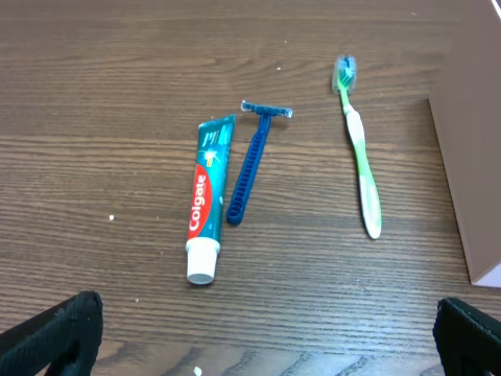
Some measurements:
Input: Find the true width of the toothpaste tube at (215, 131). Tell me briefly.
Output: Probably around 20 mm.
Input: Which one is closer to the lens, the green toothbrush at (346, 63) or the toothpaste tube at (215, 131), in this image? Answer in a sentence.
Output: Pretty sure it's the toothpaste tube.
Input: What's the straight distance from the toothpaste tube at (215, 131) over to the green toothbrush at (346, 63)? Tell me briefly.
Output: approx 141 mm
